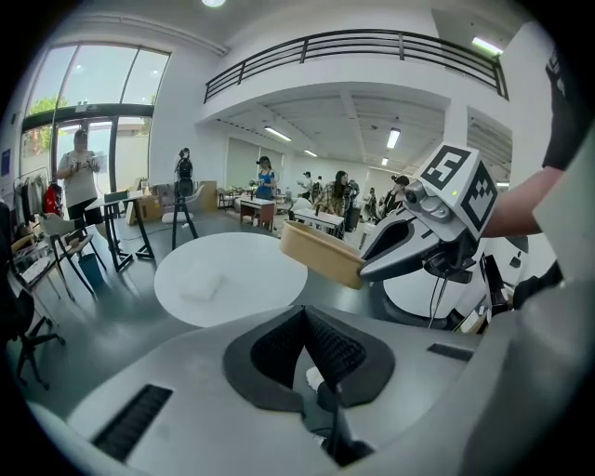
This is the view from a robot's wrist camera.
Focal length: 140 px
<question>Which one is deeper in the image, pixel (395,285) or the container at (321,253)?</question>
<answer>pixel (395,285)</answer>
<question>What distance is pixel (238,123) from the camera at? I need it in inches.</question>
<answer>141.5</answer>
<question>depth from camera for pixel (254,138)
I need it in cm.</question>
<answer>474.3</answer>
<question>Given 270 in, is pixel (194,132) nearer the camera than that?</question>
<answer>yes</answer>
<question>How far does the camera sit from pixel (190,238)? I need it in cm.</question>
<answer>186.1</answer>
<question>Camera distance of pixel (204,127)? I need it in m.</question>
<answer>3.032</answer>
